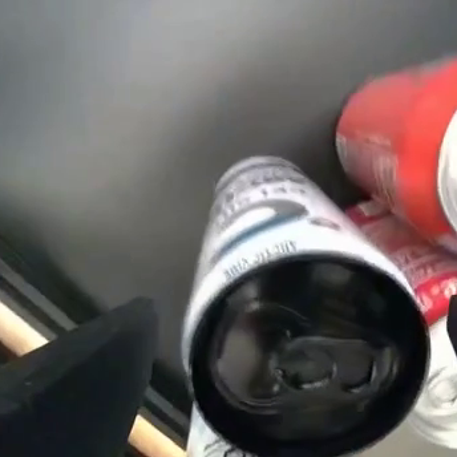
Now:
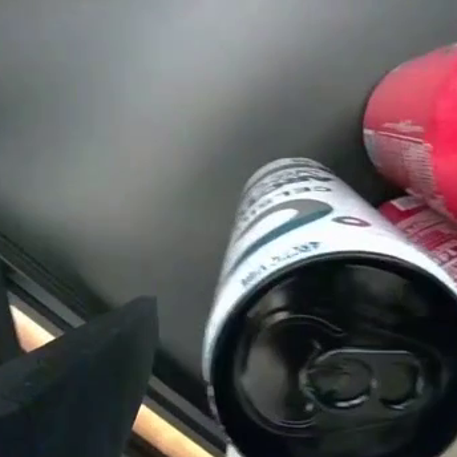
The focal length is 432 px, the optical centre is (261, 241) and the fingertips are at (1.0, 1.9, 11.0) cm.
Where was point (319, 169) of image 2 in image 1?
[293, 170]
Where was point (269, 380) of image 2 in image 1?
[241, 363]
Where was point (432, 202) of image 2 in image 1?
[394, 210]
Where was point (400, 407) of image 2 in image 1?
[356, 390]
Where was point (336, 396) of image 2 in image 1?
[301, 379]
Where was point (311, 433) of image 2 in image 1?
[276, 411]
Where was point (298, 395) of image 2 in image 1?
[267, 376]
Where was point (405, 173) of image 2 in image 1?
[373, 180]
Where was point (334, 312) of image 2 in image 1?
[304, 304]
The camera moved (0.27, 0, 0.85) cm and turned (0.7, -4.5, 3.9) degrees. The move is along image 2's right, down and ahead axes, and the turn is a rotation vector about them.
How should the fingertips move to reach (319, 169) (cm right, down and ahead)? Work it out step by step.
In image 1: (293, 170)
Lens distortion: small
With the camera's turn undone = (293, 170) rotated by (-0.7, 4.5, -3.9) degrees = (322, 172)
Shift in x = 322 - 319 = 3 px, too small to triangulate
Depth ~ 18.9 cm
Right of the camera = (x - centre x) * depth / focal length = (319 - 261) * 18.9 / 432 = 2.5 cm
Down from the camera = (y - centre y) * depth / focal length = (169 - 241) * 18.9 / 432 = -3.1 cm
Offset = (right, down, depth) - fingertips = (2.5, -3.1, 18.9) - (1.0, 1.9, 11.0) = (1.5, -5.0, 7.9) cm
Between the fingers? no
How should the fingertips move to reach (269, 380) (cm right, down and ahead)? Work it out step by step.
In image 1: (241, 363)
Lens distortion: small, but there's too little parallax to triangulate reliably
Depth ~ 9.2 cm
Right of the camera = (x - centre x) * depth / focal length = (269 - 261) * 9.2 / 432 = 0.2 cm
Down from the camera = (y - centre y) * depth / focal length = (380 - 241) * 9.2 / 432 = 3.0 cm
Offset = (right, down, depth) - fingertips = (0.2, 3.0, 9.2) - (1.0, 1.9, 11.0) = (-0.8, 1.1, -1.8) cm
Between the fingers? yes
